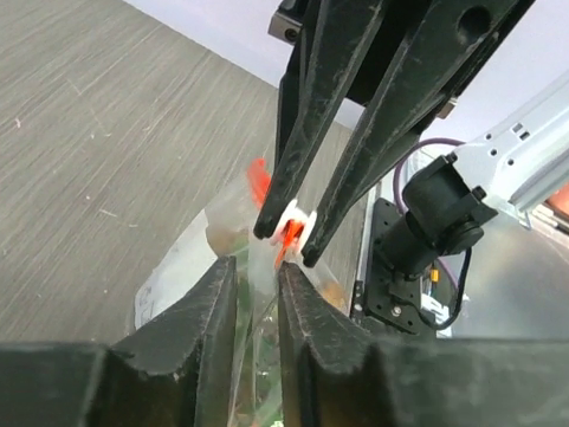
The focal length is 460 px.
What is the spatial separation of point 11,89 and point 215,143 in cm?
23.3

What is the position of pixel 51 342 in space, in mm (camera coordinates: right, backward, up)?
(-176, -338, -97)

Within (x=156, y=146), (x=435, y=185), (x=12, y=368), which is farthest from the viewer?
(x=156, y=146)

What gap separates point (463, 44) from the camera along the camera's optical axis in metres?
0.124

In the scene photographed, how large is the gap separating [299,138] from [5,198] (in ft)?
1.192

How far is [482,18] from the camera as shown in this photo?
4.87 inches

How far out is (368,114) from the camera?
130 millimetres

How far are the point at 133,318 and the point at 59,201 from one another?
0.134 metres

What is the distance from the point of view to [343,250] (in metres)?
0.558

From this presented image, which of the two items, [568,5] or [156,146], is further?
[568,5]

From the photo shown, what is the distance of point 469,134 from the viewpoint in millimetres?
791

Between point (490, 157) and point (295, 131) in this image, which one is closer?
point (295, 131)

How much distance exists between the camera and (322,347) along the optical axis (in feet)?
0.258

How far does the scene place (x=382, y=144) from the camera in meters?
0.131

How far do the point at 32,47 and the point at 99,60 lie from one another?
7.8 cm

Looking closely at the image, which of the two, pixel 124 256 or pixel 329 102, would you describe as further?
pixel 124 256

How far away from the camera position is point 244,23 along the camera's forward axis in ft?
2.428

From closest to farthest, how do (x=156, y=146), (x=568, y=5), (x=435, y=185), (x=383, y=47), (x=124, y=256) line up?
(x=383, y=47) < (x=124, y=256) < (x=435, y=185) < (x=156, y=146) < (x=568, y=5)

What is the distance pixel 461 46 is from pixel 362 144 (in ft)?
0.118

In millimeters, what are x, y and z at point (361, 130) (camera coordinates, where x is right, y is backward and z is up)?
(21, -131, 23)

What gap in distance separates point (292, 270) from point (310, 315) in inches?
1.37

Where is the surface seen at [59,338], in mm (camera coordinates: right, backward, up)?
(-171, -342, -95)

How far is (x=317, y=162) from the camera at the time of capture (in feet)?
2.151
